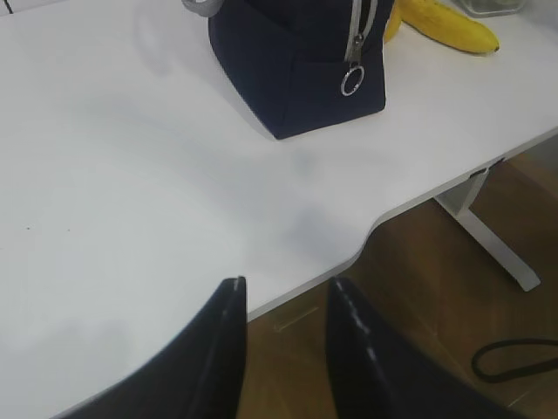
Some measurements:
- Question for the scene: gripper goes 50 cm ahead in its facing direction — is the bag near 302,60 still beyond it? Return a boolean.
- false
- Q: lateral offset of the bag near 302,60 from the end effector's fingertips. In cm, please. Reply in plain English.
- Maybe 1.7 cm to the right.
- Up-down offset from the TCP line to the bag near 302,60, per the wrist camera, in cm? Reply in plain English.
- The bag near 302,60 is 4.7 cm up.
